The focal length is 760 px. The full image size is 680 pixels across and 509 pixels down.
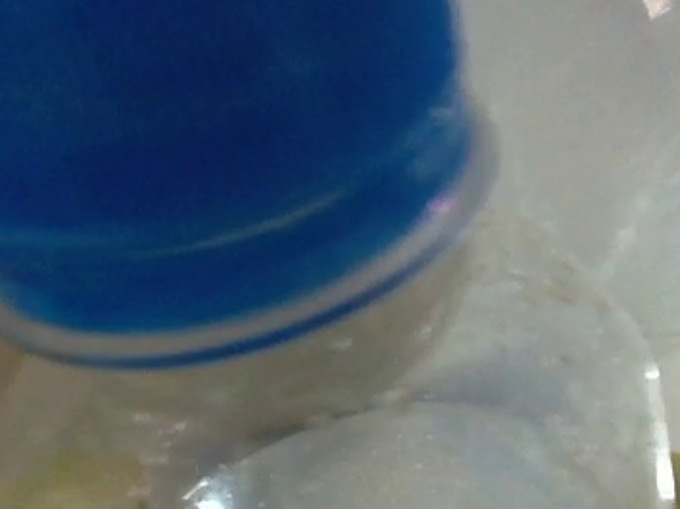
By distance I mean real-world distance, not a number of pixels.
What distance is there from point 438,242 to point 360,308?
1.1 centimetres

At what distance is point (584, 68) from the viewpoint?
0.072 meters

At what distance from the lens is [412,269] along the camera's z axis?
7.9 cm

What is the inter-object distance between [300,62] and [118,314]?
0.113ft

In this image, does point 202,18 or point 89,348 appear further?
point 89,348

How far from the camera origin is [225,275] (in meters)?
0.079

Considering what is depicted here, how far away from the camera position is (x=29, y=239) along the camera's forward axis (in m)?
0.078

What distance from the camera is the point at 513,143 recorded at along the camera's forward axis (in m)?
0.078

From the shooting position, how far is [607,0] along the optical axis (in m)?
0.068

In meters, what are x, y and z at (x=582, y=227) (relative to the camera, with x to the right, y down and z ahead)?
(0.028, -0.003, 0.085)

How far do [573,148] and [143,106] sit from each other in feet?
0.143

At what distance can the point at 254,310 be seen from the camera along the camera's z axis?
7.9 centimetres

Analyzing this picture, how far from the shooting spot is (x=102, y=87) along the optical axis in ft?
0.216

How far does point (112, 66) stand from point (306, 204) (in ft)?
0.074

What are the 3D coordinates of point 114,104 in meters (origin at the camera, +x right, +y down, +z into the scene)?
(-0.020, -0.013, 0.067)

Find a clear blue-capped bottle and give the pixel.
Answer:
[208,81]
